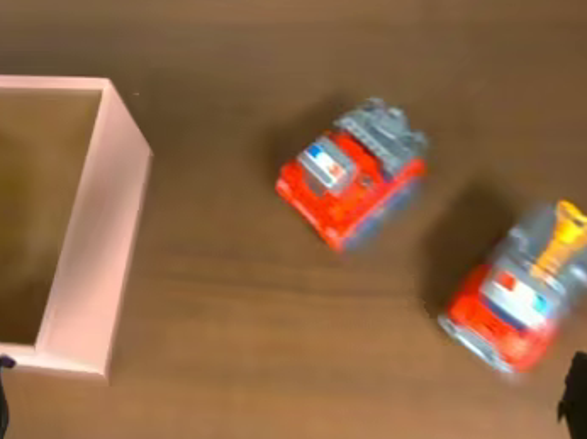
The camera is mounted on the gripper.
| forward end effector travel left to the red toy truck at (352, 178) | 26.7 centimeters |
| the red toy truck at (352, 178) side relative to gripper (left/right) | right |
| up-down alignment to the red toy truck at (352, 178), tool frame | down 7.7 centimeters |
